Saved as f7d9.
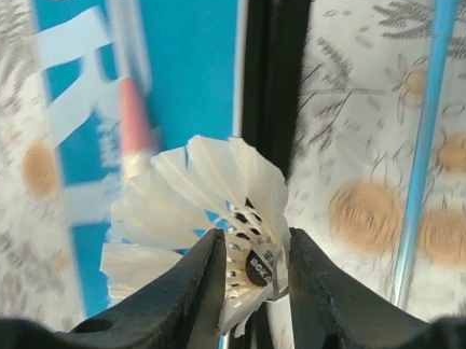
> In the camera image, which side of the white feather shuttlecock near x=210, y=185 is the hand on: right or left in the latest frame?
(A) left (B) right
(B)
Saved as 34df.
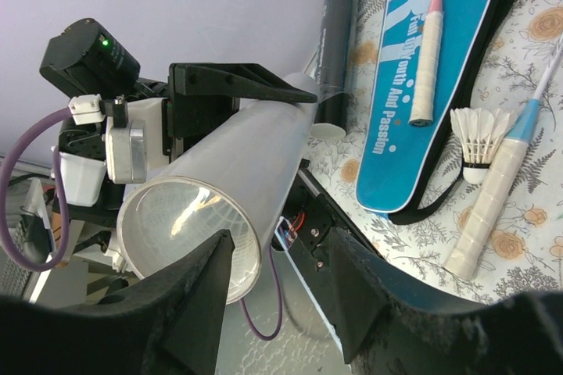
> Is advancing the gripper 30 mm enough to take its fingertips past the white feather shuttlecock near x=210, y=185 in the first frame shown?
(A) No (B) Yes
(B)
